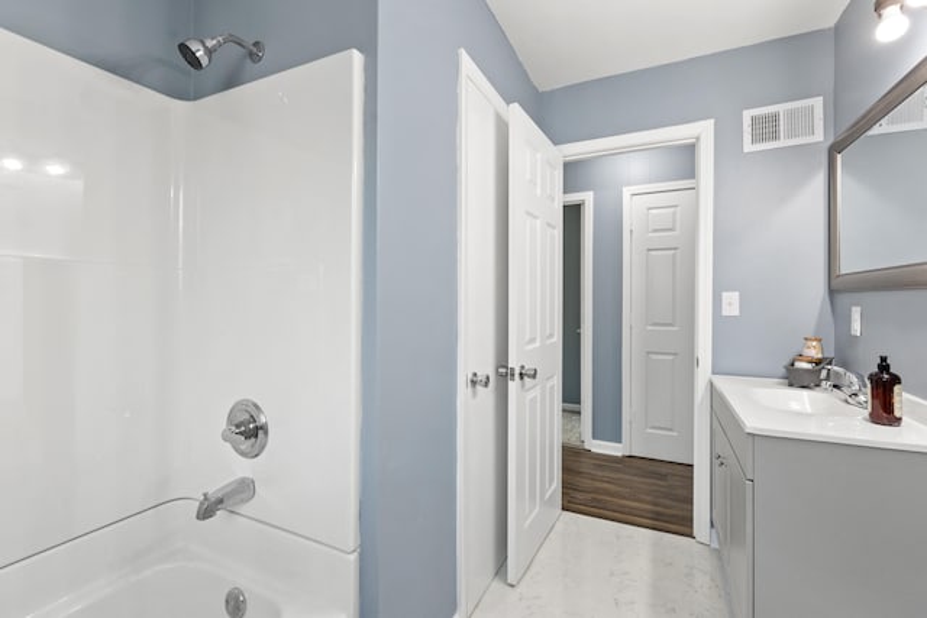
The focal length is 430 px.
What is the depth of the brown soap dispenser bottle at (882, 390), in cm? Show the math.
Endpoints: (884, 355), (885, 425)
True size ~ 21.8 cm
Apparent size = sqrt((885 - 884)**2 + (425 - 355)**2) = 70 px
Depth = focal length * true size / apparent size = 430 * 21.8 / 70 = 133.9 cm
